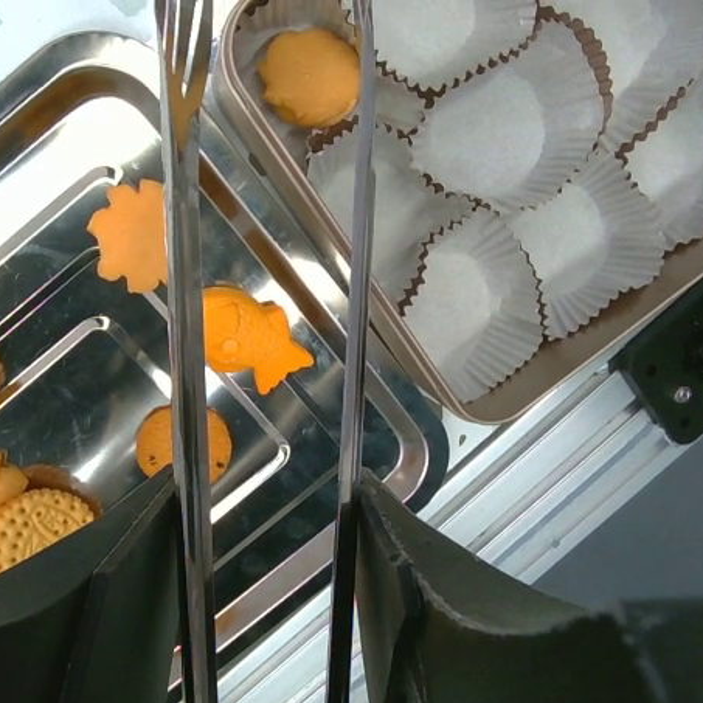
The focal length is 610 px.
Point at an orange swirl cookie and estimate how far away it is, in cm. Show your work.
Pixel: (311, 69)
Endpoints: (263, 77), (359, 77)
Size in pixels = 359 − 263 = 96 px
Physical size ≈ 3.7 cm
Distance = focal length × physical size / size in pixels = 610 × 3.7 / 96 = 23.5 cm
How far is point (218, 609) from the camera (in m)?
0.313
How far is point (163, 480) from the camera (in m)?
0.130
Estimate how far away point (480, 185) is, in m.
0.268
